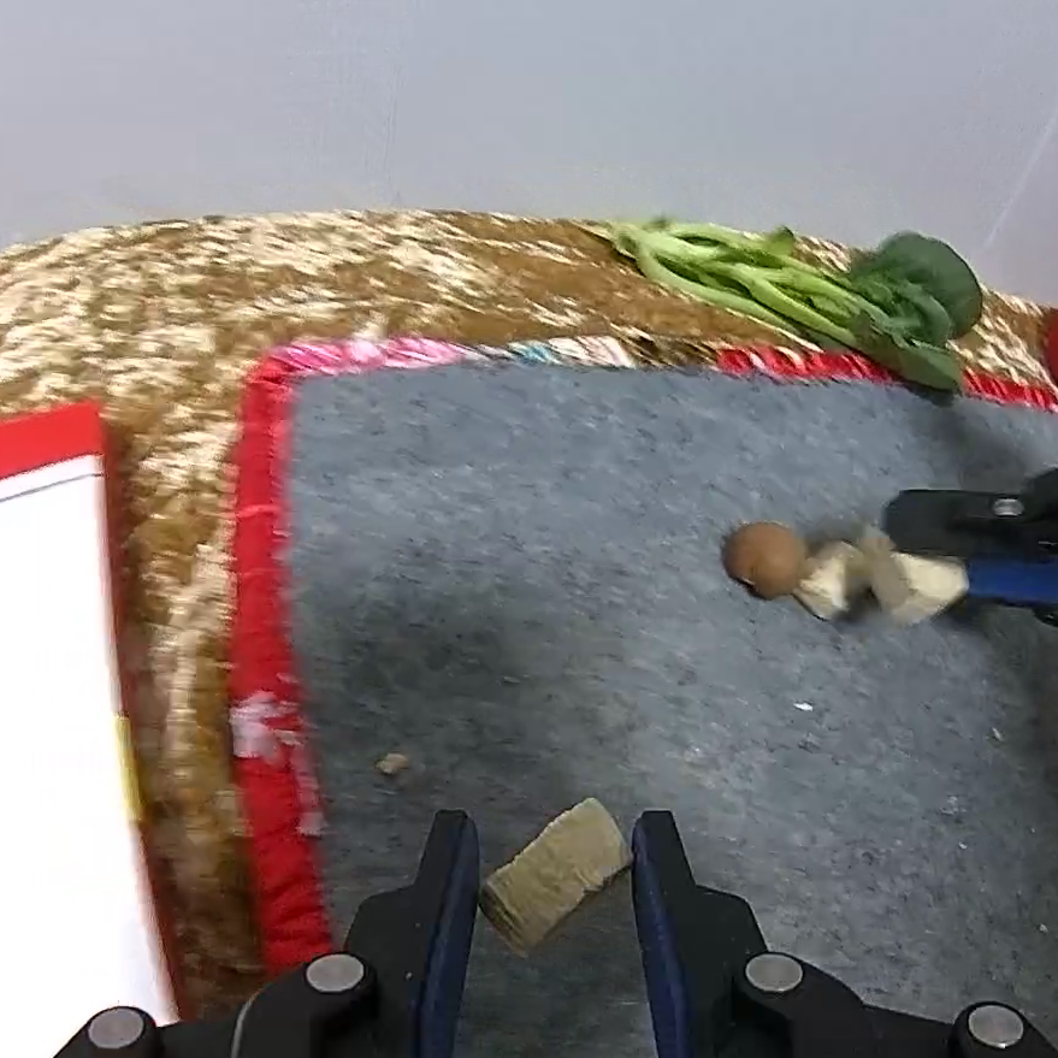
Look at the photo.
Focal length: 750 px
(1) After turning the printed photo 180 degrees, which side of the round brown fruit at 764,557 is the beige cut chunk at 557,876 on, left or right? Return JSON.
Solution: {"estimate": "right"}
(2) Suppose one were moved onto the camera's line of sight to the other, both keeping their distances. Which of the loose beige chunk at 831,579 or the beige cut chunk at 557,876 would be blocked? Return JSON.
Solution: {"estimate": "the loose beige chunk"}
(3) To drag a selection box from the center of the loose beige chunk at 831,579 to the center of the beige cut chunk at 557,876 in top-origin pixel coordinates, would the y displacement be negative or positive? Return JSON.
Solution: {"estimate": "positive"}
(4) If this image were projected onto a see-through screen, is the gold patterned cloth at 82,308 on the left or right for viewers on the projector's side? Return JSON.
Solution: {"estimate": "left"}
(5) If objects are stored in an array ordered by image column, with index 0 at the left, which gets the last index: the beige cut chunk at 557,876 or the loose beige chunk at 831,579? Return JSON.
Solution: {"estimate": "the loose beige chunk"}
(6) Imagine wiping the image blank with a sideways stroke beginning at the left border. Does the round brown fruit at 764,557 vanish ahead of the centre point? Return JSON.
Solution: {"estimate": "no"}
